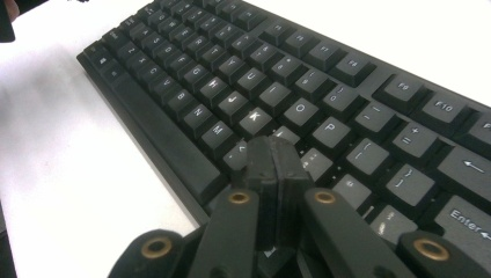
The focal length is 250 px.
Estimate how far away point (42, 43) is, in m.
0.272
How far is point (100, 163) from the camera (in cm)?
16.8
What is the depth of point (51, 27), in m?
0.287
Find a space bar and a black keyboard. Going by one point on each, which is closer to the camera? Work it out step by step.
Space bar: pixel (203, 180), depth ≈ 12.3 cm
Black keyboard: pixel (213, 74), depth ≈ 16.4 cm
Compare the depths: 12.3 < 16.4
Answer: space bar
